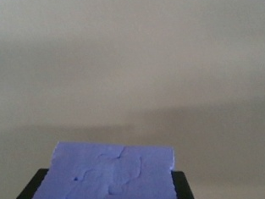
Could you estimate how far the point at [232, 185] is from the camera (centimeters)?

Maybe 25.9 centimeters.

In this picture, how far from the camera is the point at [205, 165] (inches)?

About 10.0 inches.

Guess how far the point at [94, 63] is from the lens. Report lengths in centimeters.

Close to 23.2 centimeters.

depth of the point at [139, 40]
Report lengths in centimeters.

Roughly 22.5 centimeters from the viewpoint.

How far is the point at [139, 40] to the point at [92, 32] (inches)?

About 1.3 inches.

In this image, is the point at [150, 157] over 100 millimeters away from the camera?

yes

